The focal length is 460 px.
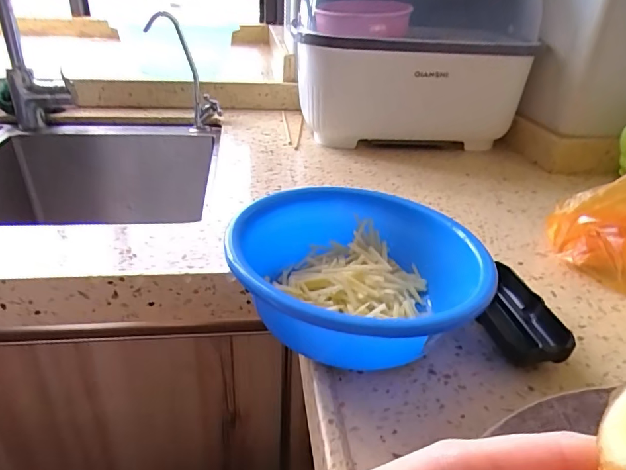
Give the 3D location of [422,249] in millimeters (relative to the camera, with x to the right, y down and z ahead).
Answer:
(98, 13, 413)

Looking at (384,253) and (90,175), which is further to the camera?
(90,175)

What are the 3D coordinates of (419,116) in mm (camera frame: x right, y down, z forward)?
(174, -193, 754)

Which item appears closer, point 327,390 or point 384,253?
point 327,390

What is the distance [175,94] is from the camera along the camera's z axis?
0.891 metres

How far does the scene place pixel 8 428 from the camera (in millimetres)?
506

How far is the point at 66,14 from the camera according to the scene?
140.0 cm

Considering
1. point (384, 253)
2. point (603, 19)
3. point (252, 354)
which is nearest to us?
point (384, 253)

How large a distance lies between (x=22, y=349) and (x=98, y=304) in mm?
114

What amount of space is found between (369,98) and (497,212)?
29.6 centimetres

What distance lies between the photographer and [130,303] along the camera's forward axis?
0.421 meters

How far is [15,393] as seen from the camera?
48.7cm

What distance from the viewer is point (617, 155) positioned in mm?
683

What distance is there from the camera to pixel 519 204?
593 millimetres

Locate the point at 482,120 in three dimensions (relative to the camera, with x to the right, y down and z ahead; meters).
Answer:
(0.270, -0.182, 0.734)

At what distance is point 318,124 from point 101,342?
0.529m

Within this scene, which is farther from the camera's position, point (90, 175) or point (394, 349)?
point (90, 175)

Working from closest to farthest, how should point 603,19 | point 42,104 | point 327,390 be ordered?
point 327,390 < point 603,19 < point 42,104

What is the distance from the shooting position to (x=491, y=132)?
756 mm

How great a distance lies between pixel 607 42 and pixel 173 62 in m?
0.839

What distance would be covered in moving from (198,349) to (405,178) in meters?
0.365

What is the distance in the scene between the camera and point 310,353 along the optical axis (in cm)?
31.4

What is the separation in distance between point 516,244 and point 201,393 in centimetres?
38.5
